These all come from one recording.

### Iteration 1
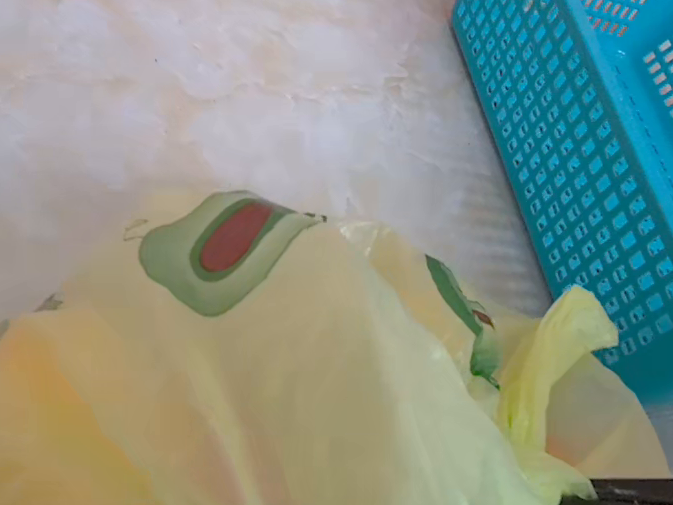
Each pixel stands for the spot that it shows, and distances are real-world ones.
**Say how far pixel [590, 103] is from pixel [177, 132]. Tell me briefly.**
The estimated distance from pixel [177, 132] to pixel [590, 103] is 21.0 cm.

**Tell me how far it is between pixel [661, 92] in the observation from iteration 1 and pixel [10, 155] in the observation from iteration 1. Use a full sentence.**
The vector from pixel [661, 92] in the observation from iteration 1 to pixel [10, 155] in the observation from iteration 1 has a length of 49.1 cm.


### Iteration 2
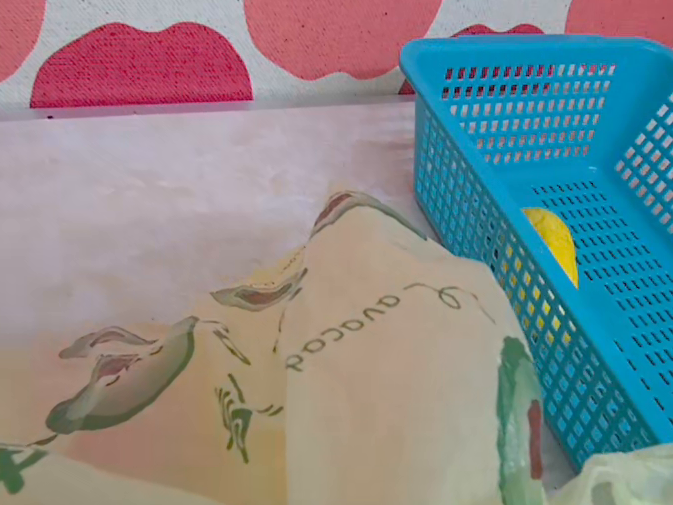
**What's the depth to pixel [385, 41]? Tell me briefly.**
The depth of pixel [385, 41] is 63.0 cm.

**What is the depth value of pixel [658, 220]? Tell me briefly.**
From the lens, pixel [658, 220] is about 55.8 cm away.

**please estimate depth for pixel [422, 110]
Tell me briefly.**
Looking through the camera, pixel [422, 110] is about 46.7 cm away.


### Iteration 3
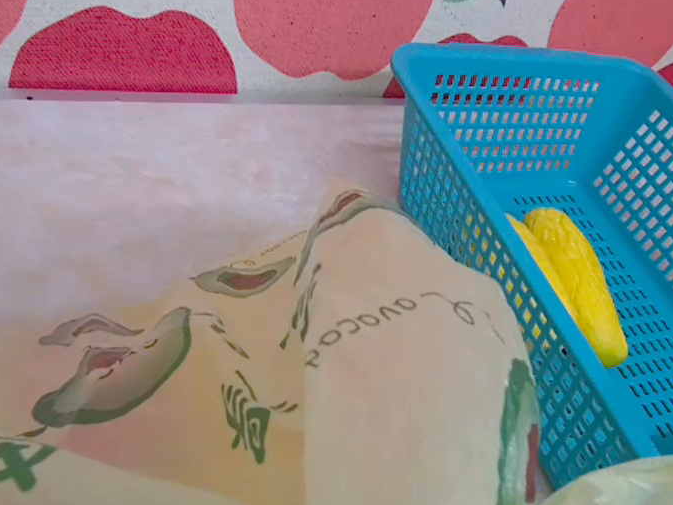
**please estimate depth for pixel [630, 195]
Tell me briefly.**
In camera coordinates, pixel [630, 195] has a depth of 57.6 cm.

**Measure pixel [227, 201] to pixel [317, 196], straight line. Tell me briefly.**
The distance from pixel [227, 201] to pixel [317, 196] is 7.0 cm.

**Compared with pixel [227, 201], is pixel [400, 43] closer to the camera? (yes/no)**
No.


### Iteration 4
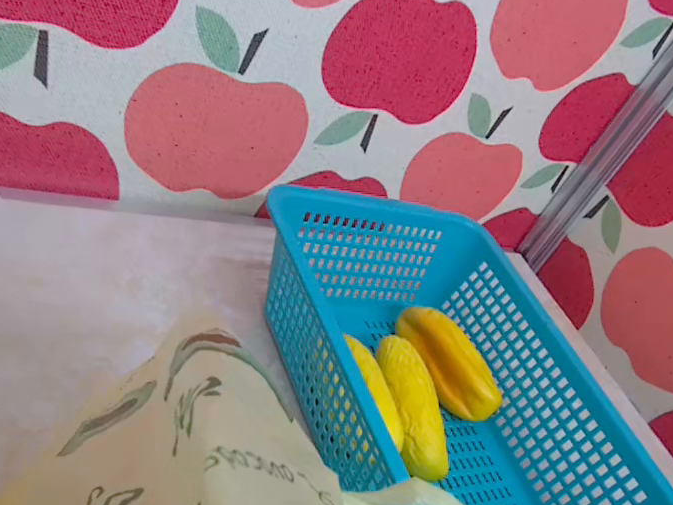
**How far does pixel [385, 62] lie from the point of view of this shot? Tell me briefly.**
Pixel [385, 62] lies at roughly 68.8 cm from the camera.


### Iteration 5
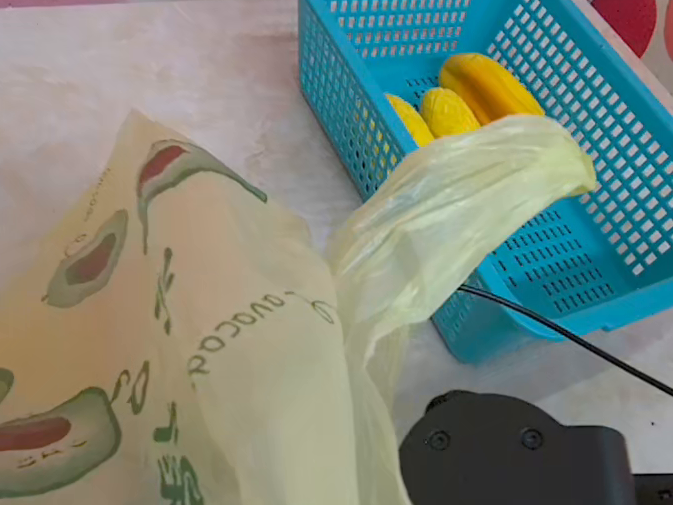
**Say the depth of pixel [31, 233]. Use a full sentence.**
From the viewpoint of this photo, pixel [31, 233] is 42.3 cm away.

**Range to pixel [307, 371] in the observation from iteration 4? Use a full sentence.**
The z-distance from the camera to pixel [307, 371] in the observation from iteration 4 is 51.4 cm.

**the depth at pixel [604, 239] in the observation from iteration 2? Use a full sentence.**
Measured from the camera, pixel [604, 239] in the observation from iteration 2 is 54.1 cm away.


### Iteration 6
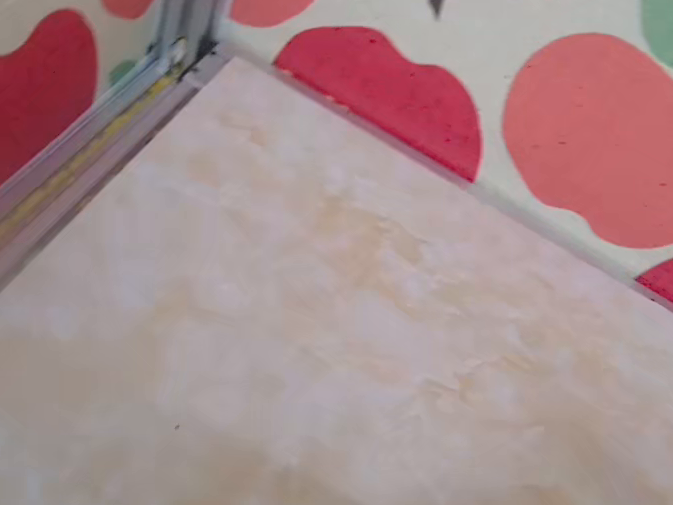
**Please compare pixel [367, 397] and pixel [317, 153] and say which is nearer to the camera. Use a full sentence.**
Weighing pixel [367, 397] against pixel [317, 153] for camera distance, the nearer is pixel [367, 397].

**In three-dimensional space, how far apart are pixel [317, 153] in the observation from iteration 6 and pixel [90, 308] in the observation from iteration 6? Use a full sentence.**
The real-world distance between pixel [317, 153] in the observation from iteration 6 and pixel [90, 308] in the observation from iteration 6 is approximately 19.5 cm.

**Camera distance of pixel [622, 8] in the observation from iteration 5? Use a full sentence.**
Pixel [622, 8] in the observation from iteration 5 is at a depth of 89.7 cm.

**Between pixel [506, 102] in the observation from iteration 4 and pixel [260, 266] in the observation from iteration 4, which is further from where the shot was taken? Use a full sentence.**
Of pixel [260, 266] in the observation from iteration 4 and pixel [506, 102] in the observation from iteration 4, the more distant from the viewpoint is pixel [506, 102] in the observation from iteration 4.

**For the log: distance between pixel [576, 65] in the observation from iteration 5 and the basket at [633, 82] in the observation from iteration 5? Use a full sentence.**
The direct distance between pixel [576, 65] in the observation from iteration 5 and the basket at [633, 82] in the observation from iteration 5 works out to 5.4 cm.

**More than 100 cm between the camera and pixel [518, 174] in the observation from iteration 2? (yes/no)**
No.

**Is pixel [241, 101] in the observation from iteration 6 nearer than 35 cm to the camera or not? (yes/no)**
No.

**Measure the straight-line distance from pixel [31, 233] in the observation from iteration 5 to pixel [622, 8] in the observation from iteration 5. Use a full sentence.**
Taking depth into account, pixel [31, 233] in the observation from iteration 5 and pixel [622, 8] in the observation from iteration 5 are 79.2 cm apart.

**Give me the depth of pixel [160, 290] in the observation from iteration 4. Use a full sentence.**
Judging by eye, pixel [160, 290] in the observation from iteration 4 is 56.0 cm from the camera.

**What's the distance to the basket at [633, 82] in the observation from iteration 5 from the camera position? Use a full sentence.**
The camera depth at the basket at [633, 82] in the observation from iteration 5 is 55.4 cm.

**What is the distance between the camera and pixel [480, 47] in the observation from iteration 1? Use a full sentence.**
The range from the camera to pixel [480, 47] in the observation from iteration 1 is 44.4 cm.

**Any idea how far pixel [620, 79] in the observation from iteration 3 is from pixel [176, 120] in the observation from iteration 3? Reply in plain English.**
Straight-line distance, pixel [620, 79] in the observation from iteration 3 to pixel [176, 120] in the observation from iteration 3: 36.5 cm.

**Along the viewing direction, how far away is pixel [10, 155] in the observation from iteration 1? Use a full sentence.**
From where the picture was taken, pixel [10, 155] in the observation from iteration 1 is about 28.4 cm away.

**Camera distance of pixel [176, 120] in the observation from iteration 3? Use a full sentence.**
Pixel [176, 120] in the observation from iteration 3 appears at a camera distance of 52.9 cm.

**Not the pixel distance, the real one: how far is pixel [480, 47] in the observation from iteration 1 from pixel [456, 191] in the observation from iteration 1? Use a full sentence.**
The Euclidean distance from pixel [480, 47] in the observation from iteration 1 to pixel [456, 191] in the observation from iteration 1 measures 10.0 cm.

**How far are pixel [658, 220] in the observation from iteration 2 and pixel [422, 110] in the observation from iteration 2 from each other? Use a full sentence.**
As the crow flies, pixel [658, 220] in the observation from iteration 2 to pixel [422, 110] in the observation from iteration 2 is 23.6 cm.

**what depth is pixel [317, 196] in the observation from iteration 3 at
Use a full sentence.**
The distance between the lens and pixel [317, 196] in the observation from iteration 3 is 51.4 cm.

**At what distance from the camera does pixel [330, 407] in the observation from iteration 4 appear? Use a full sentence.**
The depth of pixel [330, 407] in the observation from iteration 4 is 48.0 cm.

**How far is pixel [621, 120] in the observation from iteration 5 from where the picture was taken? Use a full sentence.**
The distance between the lens and pixel [621, 120] in the observation from iteration 5 is 55.9 cm.

